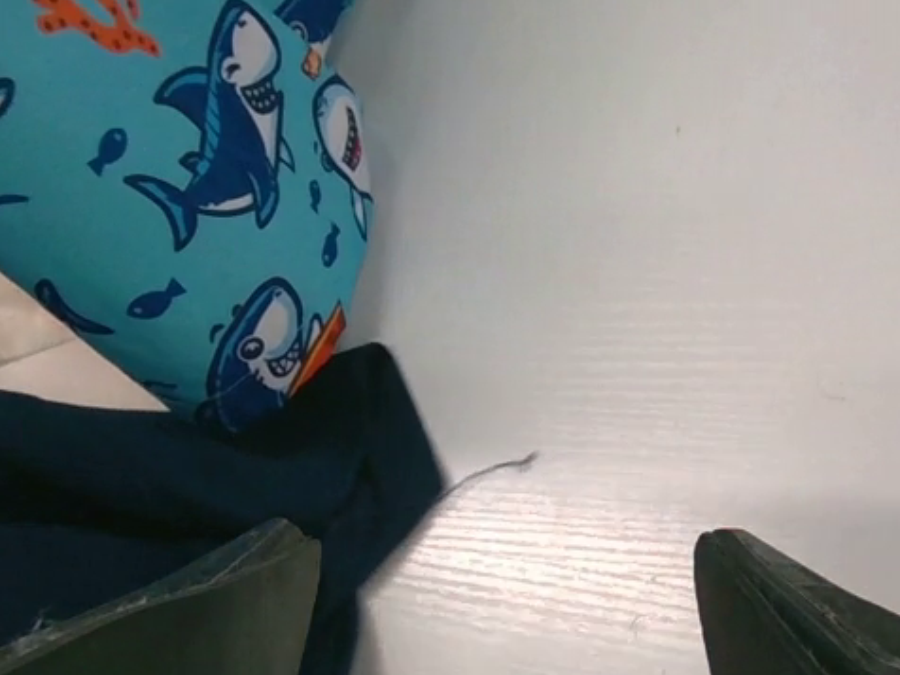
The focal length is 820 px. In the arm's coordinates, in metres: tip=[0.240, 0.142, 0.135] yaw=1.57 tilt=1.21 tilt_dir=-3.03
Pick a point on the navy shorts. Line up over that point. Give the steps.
Navy shorts: at (4, 488)
Going straight down, the gripper lands at: (621, 623)
Offset right in the picture: about -0.211 m
Offset up in the picture: about 0.046 m
Picture right, in the arm's axes = (cos(yaw), sin(yaw)) = (cos(1.57), sin(1.57)) = (0.001, 1.000)
Picture up, in the arm's axes = (-sin(yaw), cos(yaw)) = (-1.000, 0.001)
Move = offset right * picture right + offset up * picture up = -0.211 * (0.001, 1.000) + 0.046 * (-1.000, 0.001) = (-0.046, -0.211) m
Target = tip + move = (0.240, 0.142) + (-0.046, -0.211) = (0.194, -0.069) m
Distance to move = sqrt((-0.046)^2 + (-0.211)^2) = 0.216 m
Lined up before moving (within 0.02 m)? 0.216 >= 0.02, so no
